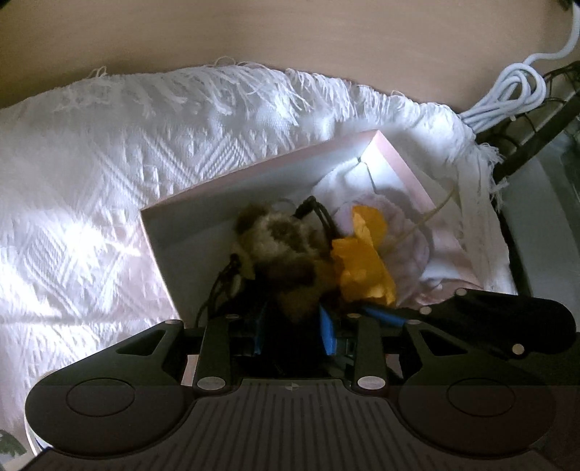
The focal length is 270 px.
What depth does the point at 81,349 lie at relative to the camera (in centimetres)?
14.6

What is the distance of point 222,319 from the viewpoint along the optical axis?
0.309 feet

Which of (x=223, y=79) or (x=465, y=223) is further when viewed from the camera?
(x=465, y=223)

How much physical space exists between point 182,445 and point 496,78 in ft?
1.234

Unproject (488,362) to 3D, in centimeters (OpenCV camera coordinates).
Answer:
(5.8, 3.6, 5.8)

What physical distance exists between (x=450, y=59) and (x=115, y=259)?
1.124 feet

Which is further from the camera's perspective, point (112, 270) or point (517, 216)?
point (517, 216)

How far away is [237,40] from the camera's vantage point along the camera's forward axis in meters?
0.154

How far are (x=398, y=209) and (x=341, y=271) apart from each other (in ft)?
0.243

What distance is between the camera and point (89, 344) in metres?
0.149

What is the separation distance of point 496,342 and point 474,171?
10.08 inches

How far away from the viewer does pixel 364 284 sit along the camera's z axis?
15.2 cm

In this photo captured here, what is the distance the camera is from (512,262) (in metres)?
0.259

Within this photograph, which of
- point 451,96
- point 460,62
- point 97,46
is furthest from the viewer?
point 451,96

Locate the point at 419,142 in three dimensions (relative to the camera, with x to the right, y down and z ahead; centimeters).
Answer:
(14.3, -10.9, 26.5)

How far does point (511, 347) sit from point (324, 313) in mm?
97

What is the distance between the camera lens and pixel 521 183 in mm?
229

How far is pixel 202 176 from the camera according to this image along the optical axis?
0.177m

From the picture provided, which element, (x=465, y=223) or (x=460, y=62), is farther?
(x=465, y=223)

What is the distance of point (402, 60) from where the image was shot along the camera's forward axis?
19.0cm

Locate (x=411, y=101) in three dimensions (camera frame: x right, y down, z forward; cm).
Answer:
(12.4, -14.2, 23.3)

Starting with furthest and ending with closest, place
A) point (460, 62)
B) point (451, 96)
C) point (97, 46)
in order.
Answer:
point (451, 96), point (460, 62), point (97, 46)

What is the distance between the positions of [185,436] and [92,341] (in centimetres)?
16.8
